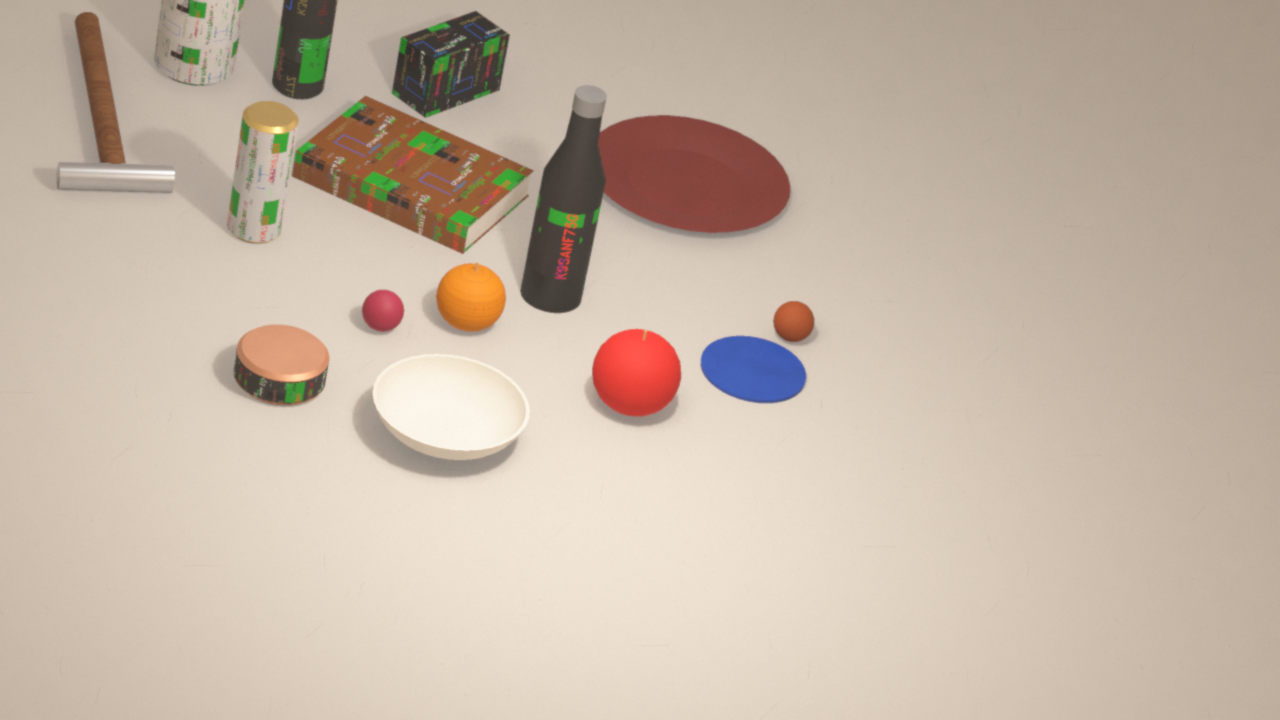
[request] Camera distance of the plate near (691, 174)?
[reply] Roughly 430 cm.
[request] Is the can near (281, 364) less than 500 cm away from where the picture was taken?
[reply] yep
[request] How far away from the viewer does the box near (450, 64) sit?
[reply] Maybe 429 cm.
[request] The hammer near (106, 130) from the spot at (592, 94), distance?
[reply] I'd say 51 cm.
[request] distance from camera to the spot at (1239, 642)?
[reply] The spot at (1239, 642) sits about 384 cm away.
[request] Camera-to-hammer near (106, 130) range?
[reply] Maybe 415 cm.
